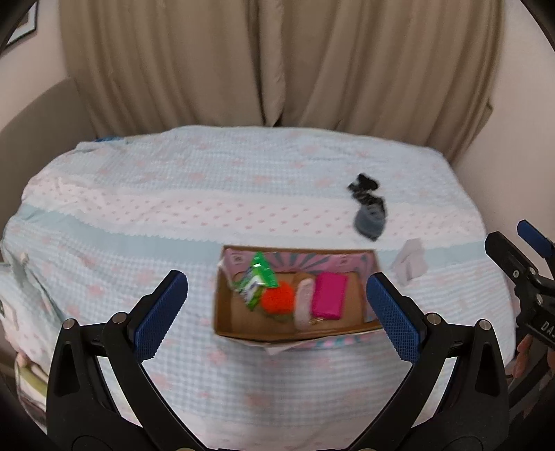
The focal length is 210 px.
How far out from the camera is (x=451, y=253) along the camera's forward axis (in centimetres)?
51.8

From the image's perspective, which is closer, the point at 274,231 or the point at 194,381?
the point at 194,381

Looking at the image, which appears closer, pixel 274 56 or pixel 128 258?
pixel 128 258

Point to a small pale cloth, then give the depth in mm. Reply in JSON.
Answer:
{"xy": [411, 260], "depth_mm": 509}

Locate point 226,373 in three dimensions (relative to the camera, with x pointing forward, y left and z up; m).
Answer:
(0.323, 0.098, -0.312)

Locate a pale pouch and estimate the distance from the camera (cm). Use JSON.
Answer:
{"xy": [304, 305], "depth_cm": 40.0}

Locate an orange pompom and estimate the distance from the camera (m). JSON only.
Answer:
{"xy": [278, 300], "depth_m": 0.385}

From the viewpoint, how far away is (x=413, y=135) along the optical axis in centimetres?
89.1

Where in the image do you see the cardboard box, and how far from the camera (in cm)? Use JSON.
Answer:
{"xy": [229, 319], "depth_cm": 37.8}

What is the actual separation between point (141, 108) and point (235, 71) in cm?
52.5

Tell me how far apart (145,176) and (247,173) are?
0.368 m

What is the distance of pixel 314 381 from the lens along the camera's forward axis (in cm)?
32.2

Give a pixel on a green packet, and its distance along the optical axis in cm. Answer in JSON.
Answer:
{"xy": [258, 281], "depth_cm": 37.4}

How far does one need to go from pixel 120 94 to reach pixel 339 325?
128.7 centimetres

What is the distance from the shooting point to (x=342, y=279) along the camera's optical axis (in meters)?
0.426

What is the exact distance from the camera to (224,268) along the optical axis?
1.270 feet

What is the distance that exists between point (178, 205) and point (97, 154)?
1.563 ft

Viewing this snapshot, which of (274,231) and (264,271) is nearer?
(264,271)

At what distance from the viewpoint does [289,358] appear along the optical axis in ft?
1.160

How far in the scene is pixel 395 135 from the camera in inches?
35.23

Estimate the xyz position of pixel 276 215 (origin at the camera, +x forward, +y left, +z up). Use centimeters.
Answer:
(58.6, 0.1, -0.5)

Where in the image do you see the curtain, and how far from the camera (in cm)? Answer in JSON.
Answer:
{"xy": [278, 62], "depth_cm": 64.5}

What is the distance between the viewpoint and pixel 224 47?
601 millimetres
